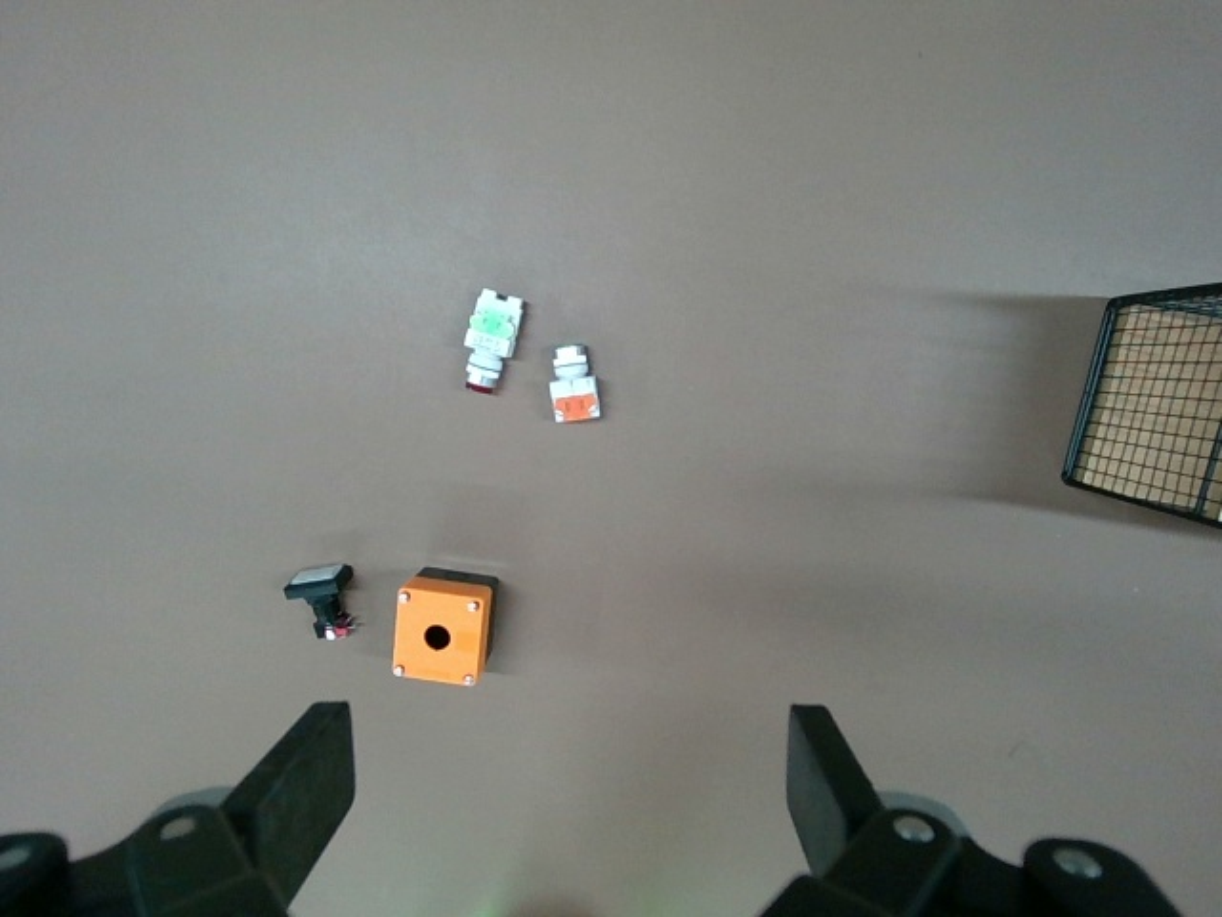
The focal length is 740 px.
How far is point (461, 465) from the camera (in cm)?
65.0
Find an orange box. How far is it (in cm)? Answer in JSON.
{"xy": [443, 619], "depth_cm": 60.6}
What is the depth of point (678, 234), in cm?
61.3
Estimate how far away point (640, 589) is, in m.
0.658
